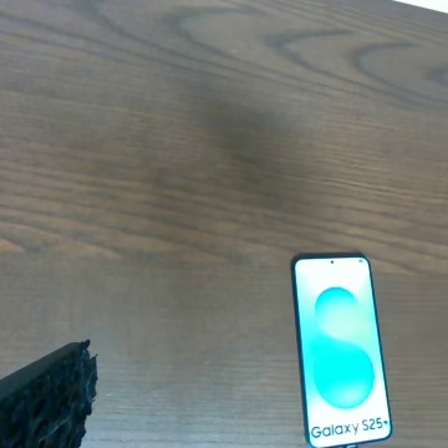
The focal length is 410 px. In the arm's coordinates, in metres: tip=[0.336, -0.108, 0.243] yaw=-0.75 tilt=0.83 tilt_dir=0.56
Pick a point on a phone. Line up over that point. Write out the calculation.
Phone: pixel (341, 356)
Where the gripper would land: (194, 366)
Gap right in the image ≈ 0.123 m
Gap up in the image ≈ 0.010 m
Image right, in the arm's axes = (cos(yaw), sin(yaw)) = (cos(-0.75), sin(-0.75)) = (0.732, -0.682)
Image up, in the arm's axes = (-sin(yaw), cos(yaw)) = (0.682, 0.732)
Move = gap right · image right + gap up · image up = 0.123 · (0.732, -0.682) + 0.010 · (0.682, 0.732) = (0.097, -0.077) m
Goal = tip + move = (0.336, -0.108) + (0.097, -0.077) = (0.433, -0.185) m
Distance to move = √(0.097² + (-0.077)²) = 0.124 m
Lined up to begin with (within 0.02 m)? 0.124 ≥ 0.02, so no
